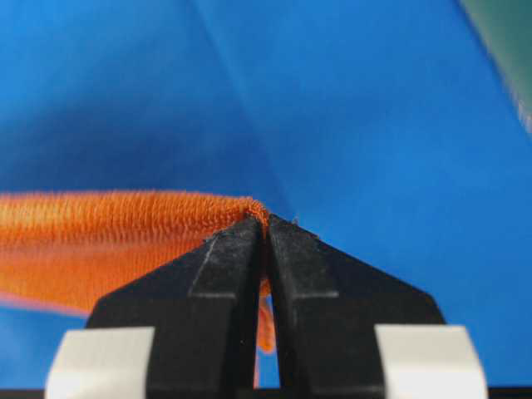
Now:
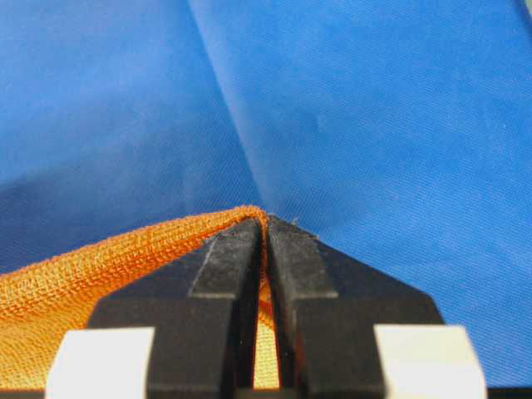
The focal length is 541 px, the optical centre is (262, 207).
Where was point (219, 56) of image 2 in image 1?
[223, 49]
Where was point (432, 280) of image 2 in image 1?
[395, 197]
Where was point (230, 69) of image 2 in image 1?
[231, 57]
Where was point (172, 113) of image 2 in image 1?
[190, 92]
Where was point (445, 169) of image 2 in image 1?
[399, 116]
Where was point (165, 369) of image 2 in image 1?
on the gripper
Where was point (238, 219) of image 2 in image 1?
moved
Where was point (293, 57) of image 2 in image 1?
[278, 45]
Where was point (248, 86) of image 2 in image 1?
[245, 68]
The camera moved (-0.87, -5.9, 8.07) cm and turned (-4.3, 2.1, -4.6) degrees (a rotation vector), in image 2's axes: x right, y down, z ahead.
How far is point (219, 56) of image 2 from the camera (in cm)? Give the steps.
Same point in image 1: (223, 49)
Lens distortion: small
Corrected for the turn = (223, 49) rotated by (4.3, -2.1, 4.6) degrees = (217, 0)
Disparity in y = 0 - 56 = -56 px
Pixels from centre = 0 - 207 = -207 px
Depth = (focal length · move down - pixels from centre · move ahead) / disparity = (541 · (-5.9) - (-207) · 8.07) / (-56) = (-3191.9 - (-1670.49)) / (-56) = -1521.41 / (-56) = 27.2 cm
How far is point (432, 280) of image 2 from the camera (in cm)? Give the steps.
Same point in image 1: (395, 197)
Lens distortion: small
Corrected for the turn = (395, 197) rotated by (4.3, -2.1, 4.6) degrees = (377, 166)
Disparity in y = 166 - 280 = -114 px
Pixels from centre = 166 - 207 = -41 px
Depth = (focal length · move down - pixels from centre · move ahead) / disparity = (541 · (-5.9) - (-41) · 8.07) / (-114) = (-3191.9 - (-330.87)) / (-114) = -2861.03 / (-114) = 25.1 cm
